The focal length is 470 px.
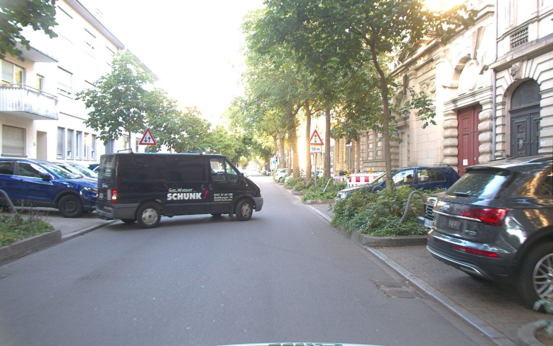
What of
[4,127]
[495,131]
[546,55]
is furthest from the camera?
[4,127]

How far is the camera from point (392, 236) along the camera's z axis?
31.4 feet

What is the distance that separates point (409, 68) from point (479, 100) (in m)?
8.13

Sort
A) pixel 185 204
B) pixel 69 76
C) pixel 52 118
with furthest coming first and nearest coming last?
pixel 69 76
pixel 52 118
pixel 185 204

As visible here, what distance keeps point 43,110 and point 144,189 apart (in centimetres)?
1213

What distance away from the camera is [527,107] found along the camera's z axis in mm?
15393

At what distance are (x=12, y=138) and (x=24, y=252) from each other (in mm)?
15055

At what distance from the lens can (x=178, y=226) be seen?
13.2m

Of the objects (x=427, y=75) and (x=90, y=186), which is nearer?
(x=90, y=186)

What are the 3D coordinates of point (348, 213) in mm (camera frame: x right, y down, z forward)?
(1714, 1060, 11848)

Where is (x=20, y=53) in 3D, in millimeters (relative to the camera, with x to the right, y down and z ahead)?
(-4454, -1898, 7950)

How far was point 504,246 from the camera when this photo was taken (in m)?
5.01

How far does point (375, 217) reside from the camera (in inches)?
414

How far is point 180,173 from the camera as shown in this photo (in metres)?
13.0

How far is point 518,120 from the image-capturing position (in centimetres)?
1623

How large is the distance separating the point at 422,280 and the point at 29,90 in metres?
22.0

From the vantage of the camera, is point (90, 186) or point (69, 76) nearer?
point (90, 186)

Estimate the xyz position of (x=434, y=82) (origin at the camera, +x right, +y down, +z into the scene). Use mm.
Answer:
(7565, -4113, 22883)

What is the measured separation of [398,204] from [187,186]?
232 inches

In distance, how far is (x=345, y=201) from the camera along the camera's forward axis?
13.0 m

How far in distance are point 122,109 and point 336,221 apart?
1047 centimetres

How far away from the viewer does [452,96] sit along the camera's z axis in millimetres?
20918

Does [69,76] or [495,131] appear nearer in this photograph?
[495,131]
